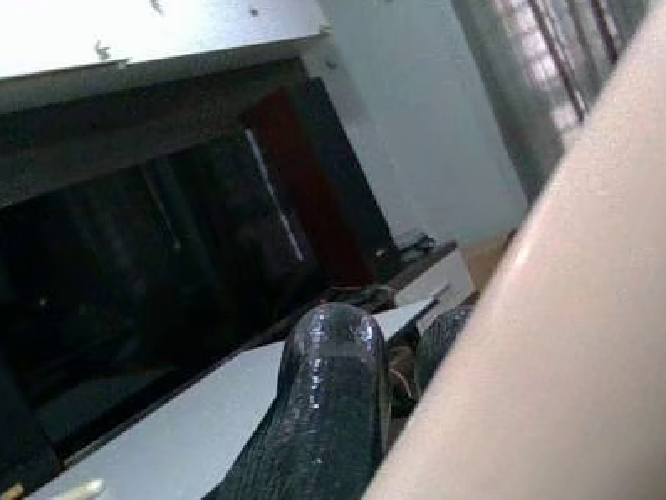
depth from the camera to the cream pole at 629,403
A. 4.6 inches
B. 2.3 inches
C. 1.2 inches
B
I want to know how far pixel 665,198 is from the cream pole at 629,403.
0.7 inches
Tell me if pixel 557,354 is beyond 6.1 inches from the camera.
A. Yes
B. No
B
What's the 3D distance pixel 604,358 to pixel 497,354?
0.4 inches
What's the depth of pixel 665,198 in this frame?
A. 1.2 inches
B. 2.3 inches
B
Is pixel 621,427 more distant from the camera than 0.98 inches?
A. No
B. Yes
B
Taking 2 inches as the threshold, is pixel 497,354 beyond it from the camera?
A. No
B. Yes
B
